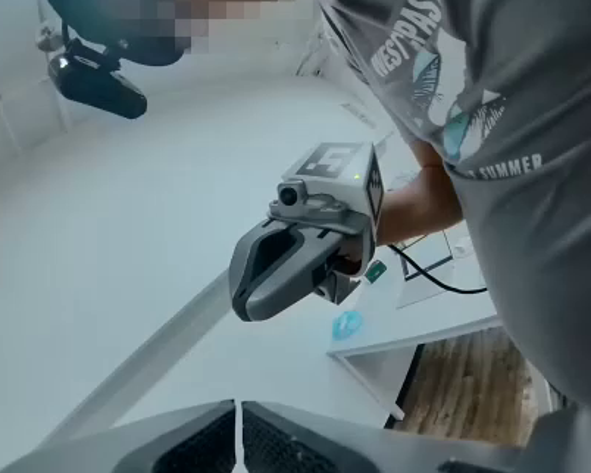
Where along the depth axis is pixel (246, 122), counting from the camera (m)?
Approx. 1.54 metres.
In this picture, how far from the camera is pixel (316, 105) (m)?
Approx. 2.21 metres.
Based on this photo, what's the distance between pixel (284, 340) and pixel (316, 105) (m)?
Approx. 2.20 metres.
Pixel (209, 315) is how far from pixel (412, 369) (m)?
Approx. 1.43 metres.
